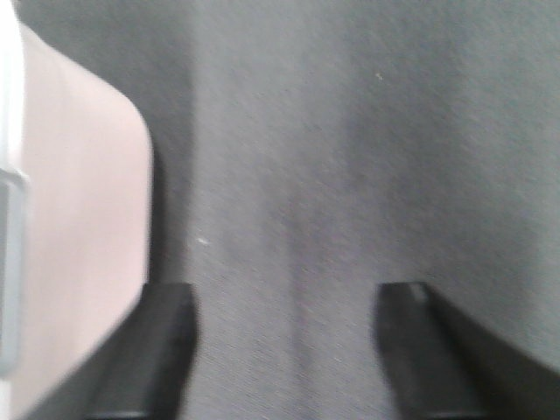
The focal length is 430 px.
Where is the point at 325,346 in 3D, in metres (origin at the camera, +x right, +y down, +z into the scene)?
(0.026, 0.084, 0.244)

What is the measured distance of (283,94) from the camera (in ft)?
0.850

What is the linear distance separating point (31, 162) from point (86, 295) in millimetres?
68

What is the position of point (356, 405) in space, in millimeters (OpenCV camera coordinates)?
(42, 114, 238)

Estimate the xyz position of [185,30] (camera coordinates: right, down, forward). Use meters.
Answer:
(-0.060, -0.106, 0.278)

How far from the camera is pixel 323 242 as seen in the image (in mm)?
249

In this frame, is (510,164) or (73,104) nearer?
(73,104)

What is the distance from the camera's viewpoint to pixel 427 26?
0.791ft

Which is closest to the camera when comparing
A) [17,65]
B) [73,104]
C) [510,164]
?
[17,65]

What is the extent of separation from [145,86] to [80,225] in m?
0.130

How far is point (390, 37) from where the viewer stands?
0.807ft

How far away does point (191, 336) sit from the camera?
0.106 meters

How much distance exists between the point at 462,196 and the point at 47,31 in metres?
0.290

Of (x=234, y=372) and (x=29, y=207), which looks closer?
(x=29, y=207)

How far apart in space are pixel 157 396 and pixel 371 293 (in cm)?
18.4

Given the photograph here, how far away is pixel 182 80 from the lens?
0.907ft

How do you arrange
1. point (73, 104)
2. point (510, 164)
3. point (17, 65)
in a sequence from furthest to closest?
point (510, 164)
point (73, 104)
point (17, 65)

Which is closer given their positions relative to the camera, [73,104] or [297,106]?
[73,104]

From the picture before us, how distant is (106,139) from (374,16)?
16.2cm

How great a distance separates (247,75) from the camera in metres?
0.266

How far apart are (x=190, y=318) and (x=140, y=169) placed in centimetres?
14.7

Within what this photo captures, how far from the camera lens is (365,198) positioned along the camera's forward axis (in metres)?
0.244

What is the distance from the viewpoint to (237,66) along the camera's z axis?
26.8cm
